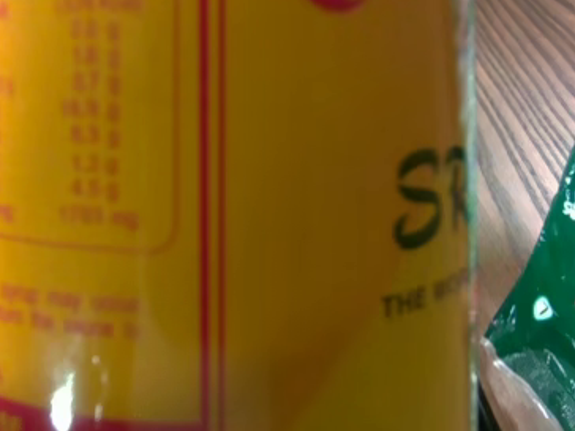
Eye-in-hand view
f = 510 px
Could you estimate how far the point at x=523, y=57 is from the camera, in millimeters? 358
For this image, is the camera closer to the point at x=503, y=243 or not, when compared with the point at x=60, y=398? No.
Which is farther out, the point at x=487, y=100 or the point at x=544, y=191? point at x=487, y=100
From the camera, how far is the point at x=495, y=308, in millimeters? 373
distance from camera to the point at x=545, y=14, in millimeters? 341
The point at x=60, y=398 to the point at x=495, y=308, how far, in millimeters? 364
